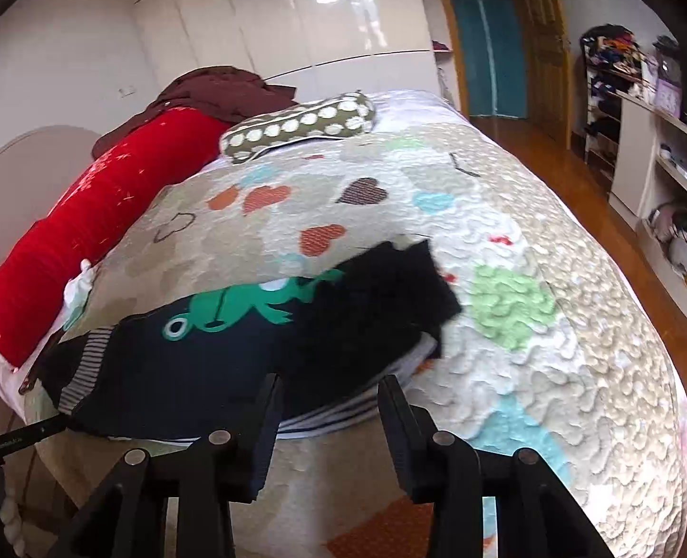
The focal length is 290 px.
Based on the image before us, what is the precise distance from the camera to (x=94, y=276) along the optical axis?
1.425 feet

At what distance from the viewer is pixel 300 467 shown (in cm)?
16.1

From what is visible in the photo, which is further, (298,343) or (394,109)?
(394,109)

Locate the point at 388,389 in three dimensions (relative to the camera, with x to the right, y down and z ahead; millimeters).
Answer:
(17, 40, 101)

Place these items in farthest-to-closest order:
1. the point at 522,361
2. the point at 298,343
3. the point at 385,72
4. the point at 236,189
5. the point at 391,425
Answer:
the point at 385,72
the point at 236,189
the point at 298,343
the point at 522,361
the point at 391,425

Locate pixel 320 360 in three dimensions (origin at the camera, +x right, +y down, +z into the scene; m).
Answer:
(-0.017, 0.061, 0.213)

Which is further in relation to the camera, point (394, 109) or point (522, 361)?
point (394, 109)

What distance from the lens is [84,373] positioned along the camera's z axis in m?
0.226

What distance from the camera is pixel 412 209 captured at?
0.347 m

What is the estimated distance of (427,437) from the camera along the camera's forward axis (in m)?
0.074

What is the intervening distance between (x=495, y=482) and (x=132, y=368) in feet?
1.040

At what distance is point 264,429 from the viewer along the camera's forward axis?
0.257ft

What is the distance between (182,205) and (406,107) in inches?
30.05

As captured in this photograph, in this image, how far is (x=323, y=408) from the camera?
18.4 cm

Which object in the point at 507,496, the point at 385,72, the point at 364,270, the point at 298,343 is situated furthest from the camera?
the point at 385,72

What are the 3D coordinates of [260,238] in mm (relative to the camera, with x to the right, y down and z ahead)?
(-111, -55, 382)

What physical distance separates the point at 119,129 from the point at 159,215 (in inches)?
24.56

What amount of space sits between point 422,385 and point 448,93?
2.753 meters

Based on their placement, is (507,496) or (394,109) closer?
(507,496)

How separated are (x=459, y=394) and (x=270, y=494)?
14.5 centimetres

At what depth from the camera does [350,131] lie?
0.640m

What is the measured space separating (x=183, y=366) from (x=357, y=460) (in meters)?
0.175

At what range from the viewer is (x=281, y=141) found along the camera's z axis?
68.2 centimetres
